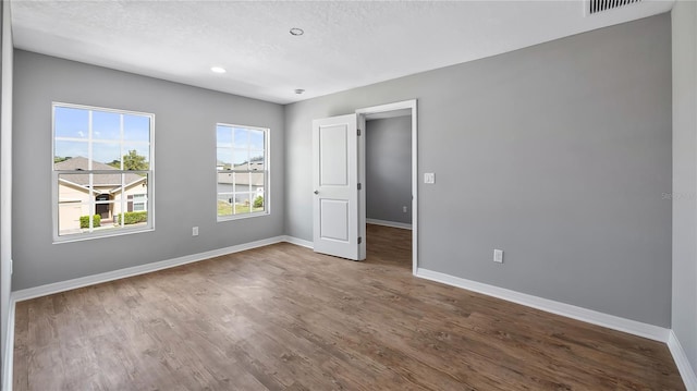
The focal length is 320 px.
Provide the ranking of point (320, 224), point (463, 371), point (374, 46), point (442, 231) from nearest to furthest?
point (463, 371)
point (374, 46)
point (442, 231)
point (320, 224)

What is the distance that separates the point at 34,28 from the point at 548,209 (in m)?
4.62

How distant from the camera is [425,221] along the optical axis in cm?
370

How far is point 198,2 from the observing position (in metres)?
2.21

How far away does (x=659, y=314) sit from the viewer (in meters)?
2.38

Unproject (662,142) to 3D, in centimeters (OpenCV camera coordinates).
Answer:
(232, -39, 235)

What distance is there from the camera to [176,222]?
165 inches

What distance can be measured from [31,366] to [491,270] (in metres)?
3.69

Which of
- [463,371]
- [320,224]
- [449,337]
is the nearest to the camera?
[463,371]

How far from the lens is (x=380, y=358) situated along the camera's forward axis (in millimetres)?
2133

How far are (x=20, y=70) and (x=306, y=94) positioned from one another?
3045 mm

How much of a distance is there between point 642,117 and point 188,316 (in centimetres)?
398

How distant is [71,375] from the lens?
1.96 meters

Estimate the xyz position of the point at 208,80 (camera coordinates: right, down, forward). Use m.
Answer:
(-1.77, -1.46, 4.01)

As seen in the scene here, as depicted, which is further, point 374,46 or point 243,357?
point 374,46

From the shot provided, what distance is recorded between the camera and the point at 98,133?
11.8 feet

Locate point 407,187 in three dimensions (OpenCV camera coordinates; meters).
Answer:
(1.30, -0.17, 6.94)

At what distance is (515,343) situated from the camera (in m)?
2.32

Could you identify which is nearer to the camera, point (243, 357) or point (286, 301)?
point (243, 357)

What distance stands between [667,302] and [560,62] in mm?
2056

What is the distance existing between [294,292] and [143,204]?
7.60ft

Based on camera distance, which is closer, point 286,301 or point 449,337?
point 449,337

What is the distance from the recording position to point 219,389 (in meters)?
1.84
